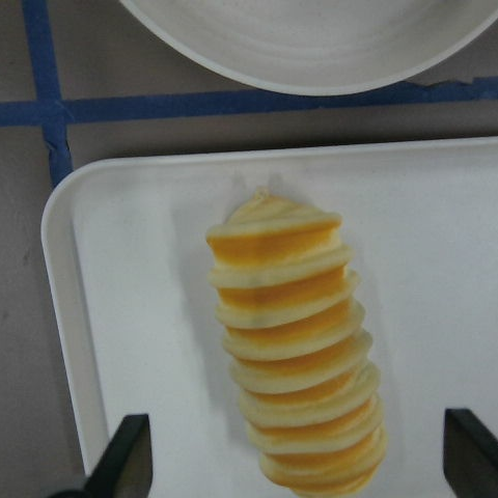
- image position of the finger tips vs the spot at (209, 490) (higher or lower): higher
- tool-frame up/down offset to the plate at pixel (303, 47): up by 137 millimeters
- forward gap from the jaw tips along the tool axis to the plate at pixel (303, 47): 57 millimeters
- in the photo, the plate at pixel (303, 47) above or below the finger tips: above
